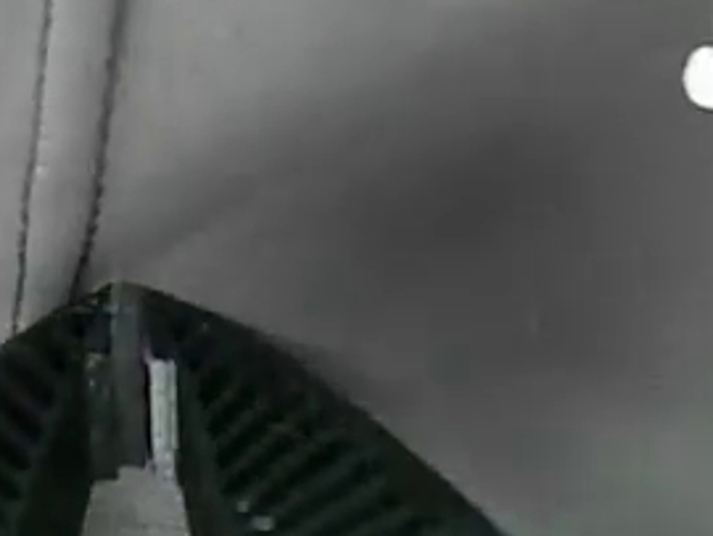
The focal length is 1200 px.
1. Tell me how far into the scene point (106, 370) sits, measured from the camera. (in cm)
11.5
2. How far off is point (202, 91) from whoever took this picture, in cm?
10.8
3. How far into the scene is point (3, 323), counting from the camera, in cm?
11.7
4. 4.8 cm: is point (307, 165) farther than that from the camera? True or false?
True.
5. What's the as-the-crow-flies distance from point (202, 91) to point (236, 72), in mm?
4
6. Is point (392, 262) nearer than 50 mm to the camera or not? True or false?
False.
